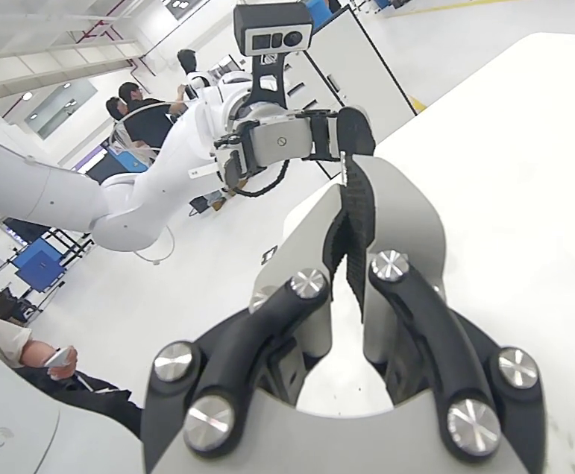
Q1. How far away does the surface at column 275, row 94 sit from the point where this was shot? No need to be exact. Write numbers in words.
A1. Fourteen inches.

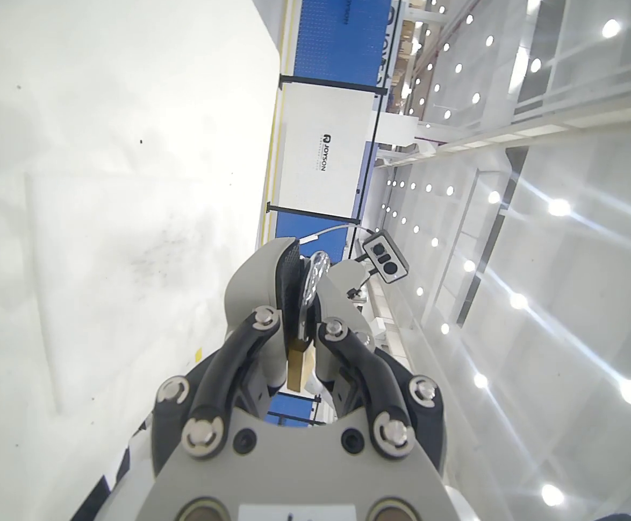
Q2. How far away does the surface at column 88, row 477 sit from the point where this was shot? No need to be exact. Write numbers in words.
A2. Nine inches.

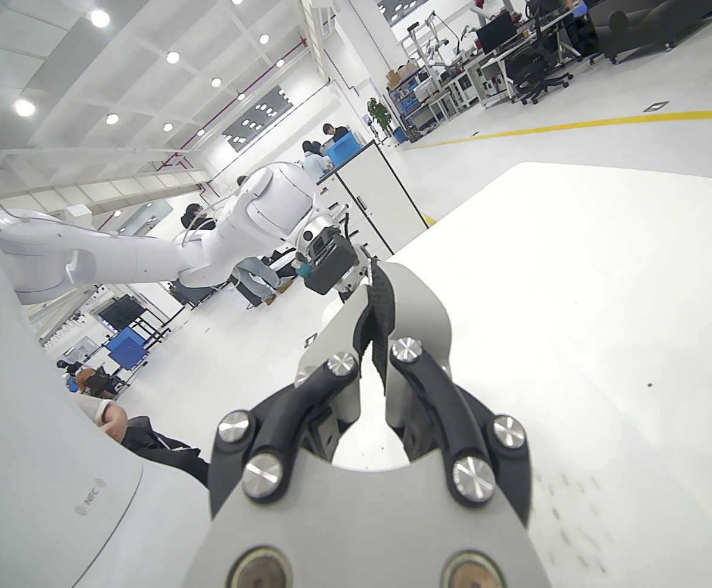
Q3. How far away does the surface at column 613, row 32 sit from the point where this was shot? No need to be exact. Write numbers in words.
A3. One hundred seven inches.

